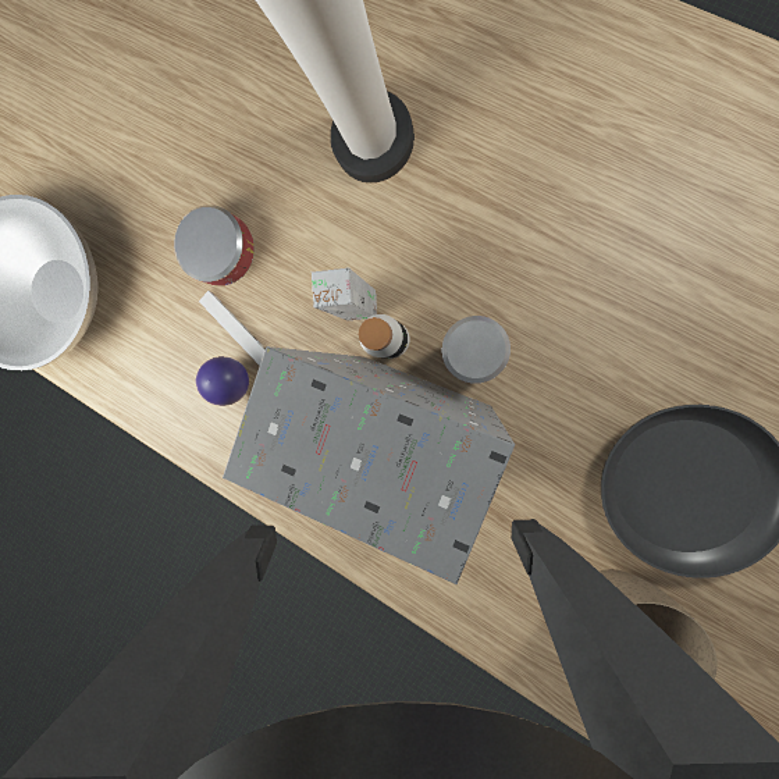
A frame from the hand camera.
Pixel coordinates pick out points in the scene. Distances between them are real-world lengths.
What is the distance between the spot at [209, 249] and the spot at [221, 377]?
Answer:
0.14 m.
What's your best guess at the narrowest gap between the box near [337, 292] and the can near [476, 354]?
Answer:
0.09 m.
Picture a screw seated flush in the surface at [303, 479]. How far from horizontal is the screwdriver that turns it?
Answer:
90 deg.
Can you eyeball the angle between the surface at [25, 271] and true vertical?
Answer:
63 deg.
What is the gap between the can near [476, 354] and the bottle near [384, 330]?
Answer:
0.04 m.
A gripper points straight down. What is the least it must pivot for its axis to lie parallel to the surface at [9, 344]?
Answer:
47 deg.
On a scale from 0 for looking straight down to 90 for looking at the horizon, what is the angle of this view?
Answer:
11 deg.
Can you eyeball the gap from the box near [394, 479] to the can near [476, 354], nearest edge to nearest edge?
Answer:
0.02 m.
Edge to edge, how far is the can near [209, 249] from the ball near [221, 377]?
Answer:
0.08 m.
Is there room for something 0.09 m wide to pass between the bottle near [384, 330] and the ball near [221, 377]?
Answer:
Yes.
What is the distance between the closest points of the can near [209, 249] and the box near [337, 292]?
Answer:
0.12 m.
